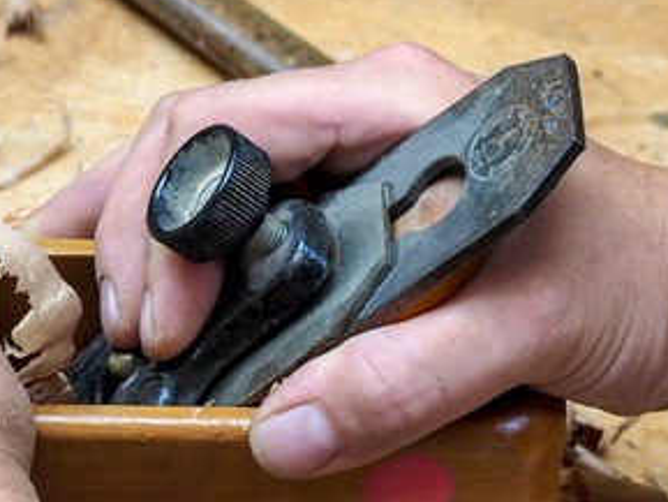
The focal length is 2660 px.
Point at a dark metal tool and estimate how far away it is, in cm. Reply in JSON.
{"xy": [338, 237], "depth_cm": 68.5}
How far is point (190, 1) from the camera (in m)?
0.943
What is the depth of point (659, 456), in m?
0.818
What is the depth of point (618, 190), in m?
0.699
